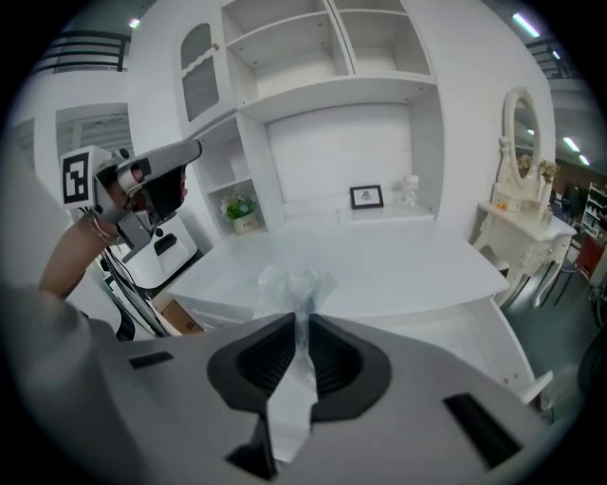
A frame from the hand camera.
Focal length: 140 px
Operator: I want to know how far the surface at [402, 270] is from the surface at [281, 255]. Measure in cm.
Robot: 33.8 cm.
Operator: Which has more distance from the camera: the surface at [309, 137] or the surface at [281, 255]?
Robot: The surface at [309, 137].
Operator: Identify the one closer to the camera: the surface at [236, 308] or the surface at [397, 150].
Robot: The surface at [236, 308].
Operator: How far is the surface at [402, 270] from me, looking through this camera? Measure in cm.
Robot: 29.5 cm.
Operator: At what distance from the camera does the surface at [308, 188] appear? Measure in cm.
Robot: 71.5 cm.
